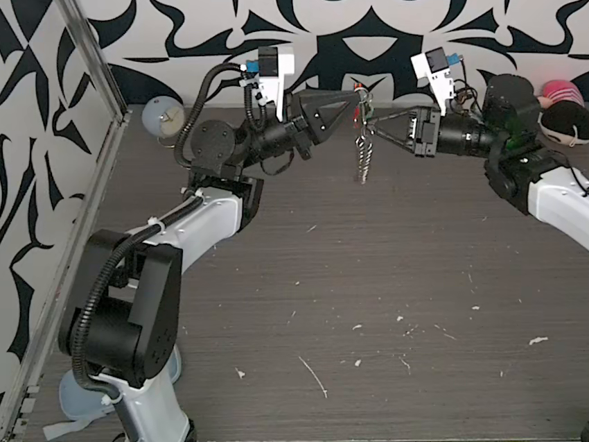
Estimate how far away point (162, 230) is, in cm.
54.6
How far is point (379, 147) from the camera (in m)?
0.73
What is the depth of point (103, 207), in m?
1.09
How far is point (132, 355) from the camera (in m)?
0.48
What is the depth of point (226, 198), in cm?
66.9
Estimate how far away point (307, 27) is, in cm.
113.2
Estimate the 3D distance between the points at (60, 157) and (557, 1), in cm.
104.4
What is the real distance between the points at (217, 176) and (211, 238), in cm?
7.5
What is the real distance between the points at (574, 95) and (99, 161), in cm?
109.6
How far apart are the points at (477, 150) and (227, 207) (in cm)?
33.9
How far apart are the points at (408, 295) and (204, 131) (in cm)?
49.9
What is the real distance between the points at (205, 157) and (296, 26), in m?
0.57
